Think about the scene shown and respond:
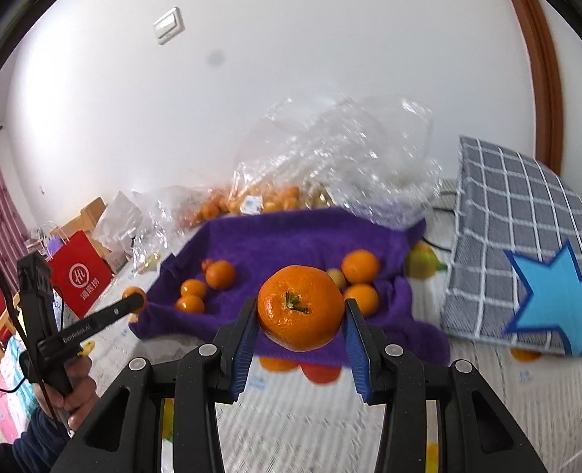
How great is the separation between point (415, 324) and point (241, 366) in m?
0.14

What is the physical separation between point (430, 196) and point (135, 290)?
369mm

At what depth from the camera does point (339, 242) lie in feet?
1.06

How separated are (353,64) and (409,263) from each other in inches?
14.78

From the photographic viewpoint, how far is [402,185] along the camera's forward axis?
0.30 metres

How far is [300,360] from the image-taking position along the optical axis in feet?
0.66

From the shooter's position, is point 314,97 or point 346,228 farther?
point 314,97

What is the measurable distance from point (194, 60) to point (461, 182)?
23.74 inches

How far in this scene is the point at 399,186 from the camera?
30.0 centimetres

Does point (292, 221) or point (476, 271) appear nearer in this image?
point (476, 271)

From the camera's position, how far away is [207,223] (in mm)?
428

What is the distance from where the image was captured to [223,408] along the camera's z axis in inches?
6.87

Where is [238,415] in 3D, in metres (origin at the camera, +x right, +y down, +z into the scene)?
(-0.049, 0.158, 0.167)

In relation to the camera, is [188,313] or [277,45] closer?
[188,313]

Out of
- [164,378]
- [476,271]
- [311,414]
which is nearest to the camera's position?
[164,378]

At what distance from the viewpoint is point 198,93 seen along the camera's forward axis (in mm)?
476

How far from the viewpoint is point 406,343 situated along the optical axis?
0.15 m

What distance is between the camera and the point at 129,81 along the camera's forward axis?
48.2cm

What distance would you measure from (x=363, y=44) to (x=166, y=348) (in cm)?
58.5

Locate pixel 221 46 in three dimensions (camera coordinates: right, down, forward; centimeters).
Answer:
(-15.8, -42.3, 39.2)

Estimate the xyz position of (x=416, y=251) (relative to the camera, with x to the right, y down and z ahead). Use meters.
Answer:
(0.158, 0.019, 0.274)

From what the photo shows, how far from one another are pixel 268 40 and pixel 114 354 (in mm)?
622

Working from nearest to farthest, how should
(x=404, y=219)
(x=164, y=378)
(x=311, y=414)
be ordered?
(x=164, y=378) < (x=311, y=414) < (x=404, y=219)
